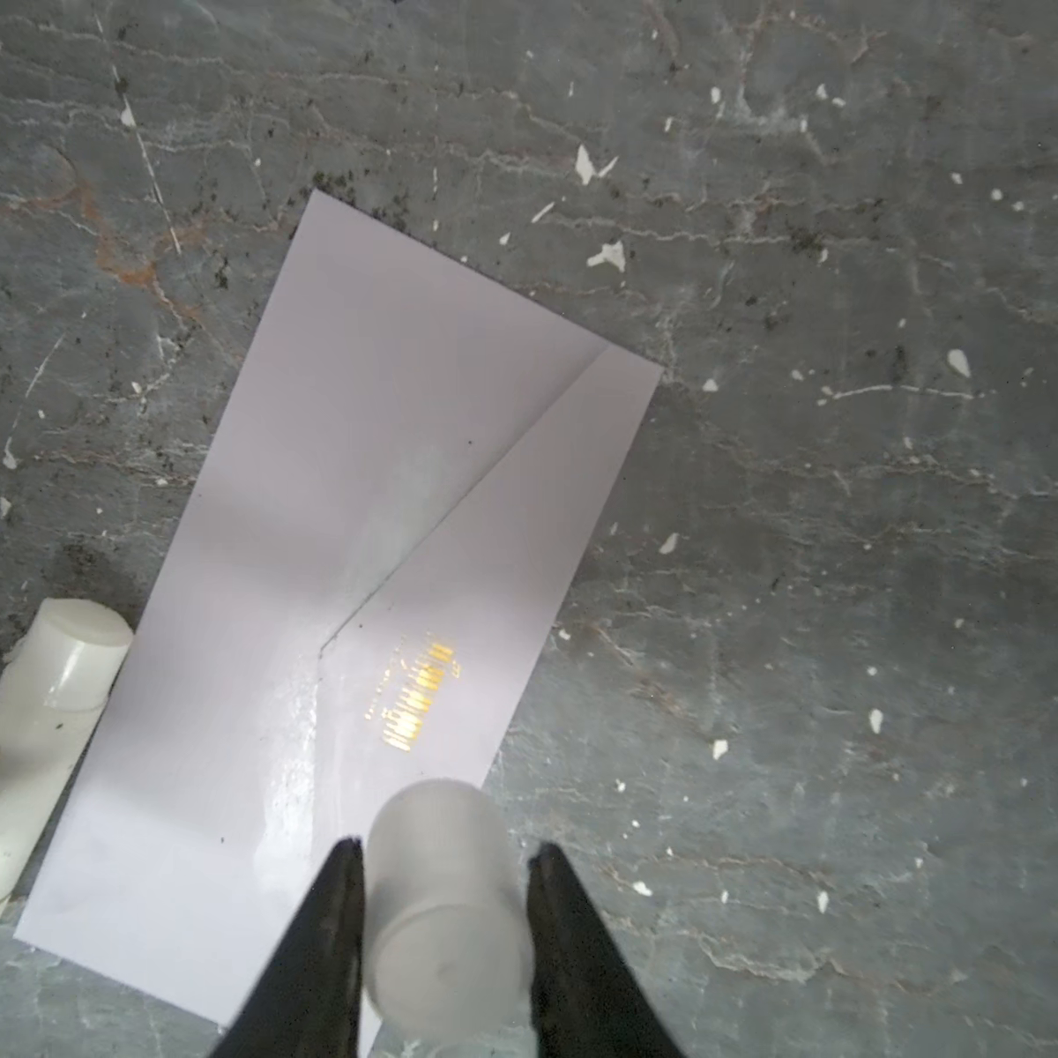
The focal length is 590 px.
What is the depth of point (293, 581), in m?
0.171
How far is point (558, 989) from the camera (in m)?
0.068
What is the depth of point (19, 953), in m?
0.176
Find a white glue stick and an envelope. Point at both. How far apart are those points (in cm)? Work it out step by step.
White glue stick: pixel (1, 795), depth ≈ 15.0 cm
Envelope: pixel (429, 420), depth ≈ 17.0 cm
Difference across the image ≈ 14.1 cm
Depth difference = 17.0 - 15.0 = 2.0 cm
Straight-line distance = √(difference across the image² + depth difference²) = √(14.1² + 2.0²) = 14.2 cm
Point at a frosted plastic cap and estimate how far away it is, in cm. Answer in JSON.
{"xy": [70, 651], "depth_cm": 14.9}
